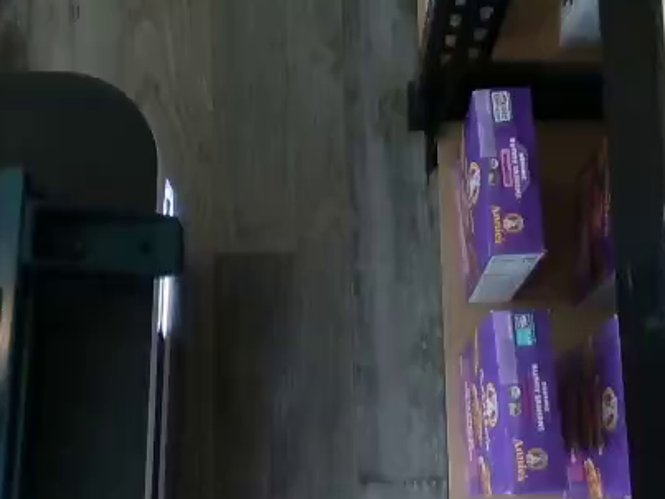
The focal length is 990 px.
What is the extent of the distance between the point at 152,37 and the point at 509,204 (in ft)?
1.854

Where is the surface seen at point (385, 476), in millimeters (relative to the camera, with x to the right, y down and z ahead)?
(55, 235, 1021)

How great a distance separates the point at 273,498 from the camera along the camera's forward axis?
3.356ft

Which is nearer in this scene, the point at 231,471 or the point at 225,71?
the point at 231,471

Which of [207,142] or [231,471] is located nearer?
[231,471]

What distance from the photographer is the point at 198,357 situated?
1.065 metres

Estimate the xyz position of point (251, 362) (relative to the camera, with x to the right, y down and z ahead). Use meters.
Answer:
(-0.086, 0.120, 1.061)

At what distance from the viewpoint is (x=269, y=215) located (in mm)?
1104

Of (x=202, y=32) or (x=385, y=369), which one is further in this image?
(x=202, y=32)

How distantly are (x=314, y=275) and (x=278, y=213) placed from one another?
0.081 m

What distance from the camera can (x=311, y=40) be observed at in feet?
3.801

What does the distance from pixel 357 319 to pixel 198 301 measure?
0.172 metres

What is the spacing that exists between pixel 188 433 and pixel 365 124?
391 mm

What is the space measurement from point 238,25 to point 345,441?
19.35 inches

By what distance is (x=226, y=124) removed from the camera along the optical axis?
1.134m

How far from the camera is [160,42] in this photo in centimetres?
116.4

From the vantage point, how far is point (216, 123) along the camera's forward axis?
44.69 inches

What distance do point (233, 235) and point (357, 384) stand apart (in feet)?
0.700

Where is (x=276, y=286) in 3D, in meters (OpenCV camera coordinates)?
(-0.061, 0.040, 1.082)

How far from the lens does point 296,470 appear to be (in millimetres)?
1028

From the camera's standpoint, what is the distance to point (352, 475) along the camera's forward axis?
1023mm
